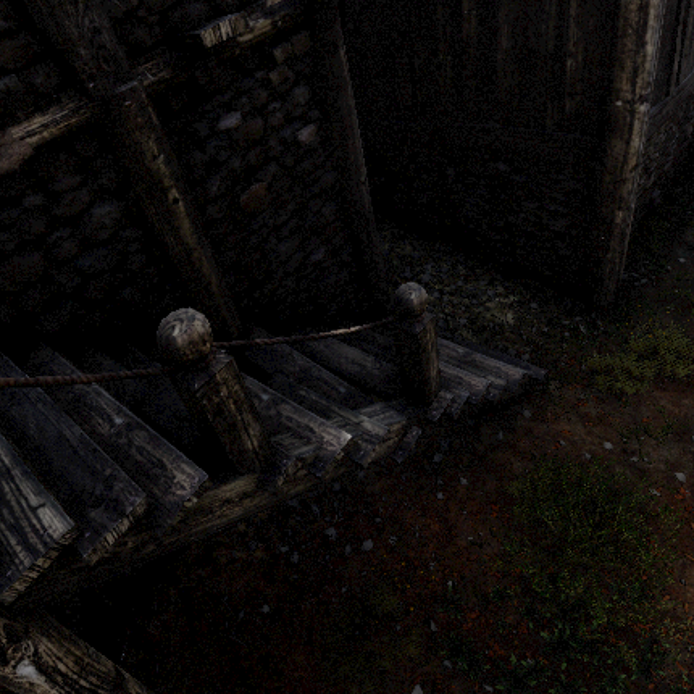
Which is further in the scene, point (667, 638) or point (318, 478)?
point (667, 638)

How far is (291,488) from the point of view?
364 cm

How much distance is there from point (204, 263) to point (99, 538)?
298 centimetres

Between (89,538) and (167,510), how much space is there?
0.41 meters

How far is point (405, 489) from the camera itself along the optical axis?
261 inches

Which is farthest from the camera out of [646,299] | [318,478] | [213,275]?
[646,299]

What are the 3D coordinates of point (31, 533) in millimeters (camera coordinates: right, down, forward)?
(-1410, 824, 2290)

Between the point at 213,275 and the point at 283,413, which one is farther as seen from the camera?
the point at 213,275

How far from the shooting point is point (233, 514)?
10.7 feet

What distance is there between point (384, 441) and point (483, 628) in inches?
100

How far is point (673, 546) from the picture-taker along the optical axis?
585 centimetres

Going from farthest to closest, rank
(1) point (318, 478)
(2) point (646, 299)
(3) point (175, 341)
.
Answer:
1. (2) point (646, 299)
2. (1) point (318, 478)
3. (3) point (175, 341)

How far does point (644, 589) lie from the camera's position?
18.2 ft

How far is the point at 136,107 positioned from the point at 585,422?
6432 mm

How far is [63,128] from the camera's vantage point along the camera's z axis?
3.62m

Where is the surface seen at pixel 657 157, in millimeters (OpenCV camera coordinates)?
(5085, -3144, 8557)

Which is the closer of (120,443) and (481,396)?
(120,443)

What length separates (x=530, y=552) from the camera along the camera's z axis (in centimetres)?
565

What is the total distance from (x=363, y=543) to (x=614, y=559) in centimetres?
264

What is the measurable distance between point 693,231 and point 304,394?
331 inches

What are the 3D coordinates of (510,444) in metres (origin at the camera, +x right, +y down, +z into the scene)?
(2.12, 1.25, 6.94)

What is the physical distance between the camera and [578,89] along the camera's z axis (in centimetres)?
673

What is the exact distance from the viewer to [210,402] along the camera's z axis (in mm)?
2835
